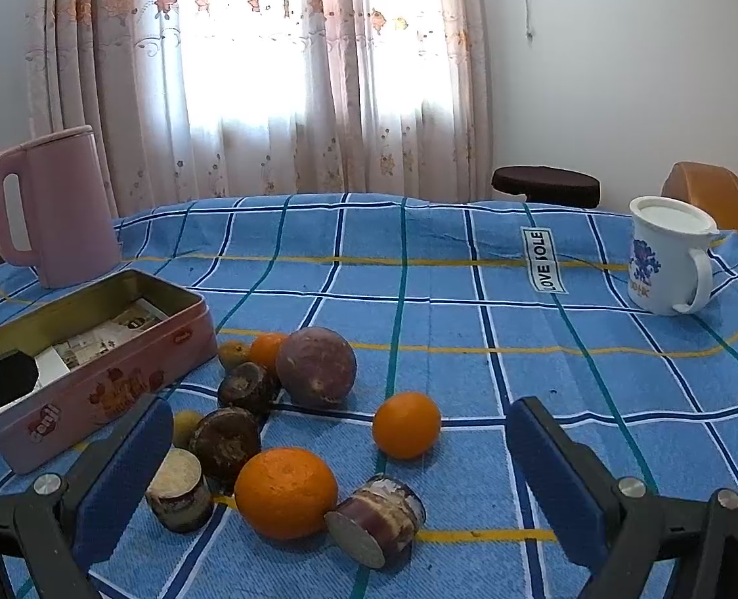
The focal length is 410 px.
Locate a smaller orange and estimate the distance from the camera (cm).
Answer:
(407,425), 20.3 cm

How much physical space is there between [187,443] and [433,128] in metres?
2.116

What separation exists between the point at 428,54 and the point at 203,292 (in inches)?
77.90

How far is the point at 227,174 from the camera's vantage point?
127.1cm

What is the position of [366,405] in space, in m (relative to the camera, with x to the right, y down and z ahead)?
(-0.001, 0.068, 0.253)

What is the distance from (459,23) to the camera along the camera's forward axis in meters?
1.893

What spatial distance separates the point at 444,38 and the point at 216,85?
1.402 m

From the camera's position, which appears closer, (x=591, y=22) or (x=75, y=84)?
(x=75, y=84)

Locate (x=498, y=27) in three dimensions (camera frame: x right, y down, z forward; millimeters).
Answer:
(866, -1712, 2042)

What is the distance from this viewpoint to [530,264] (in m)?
0.415

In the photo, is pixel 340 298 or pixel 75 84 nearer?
pixel 340 298

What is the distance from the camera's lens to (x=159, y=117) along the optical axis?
99.3 centimetres

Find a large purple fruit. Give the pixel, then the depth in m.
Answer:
(317, 366), 0.231 m

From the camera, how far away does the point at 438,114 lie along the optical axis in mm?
1987

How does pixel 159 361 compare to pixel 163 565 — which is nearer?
pixel 163 565

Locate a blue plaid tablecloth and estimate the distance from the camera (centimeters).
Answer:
(596, 389), 24.1 centimeters

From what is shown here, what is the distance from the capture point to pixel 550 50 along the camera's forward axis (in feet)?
6.333

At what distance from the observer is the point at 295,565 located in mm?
150

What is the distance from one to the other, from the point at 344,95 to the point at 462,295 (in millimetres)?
1357

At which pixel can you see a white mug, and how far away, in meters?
(668, 258), 0.297 meters

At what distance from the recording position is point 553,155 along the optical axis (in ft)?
7.228
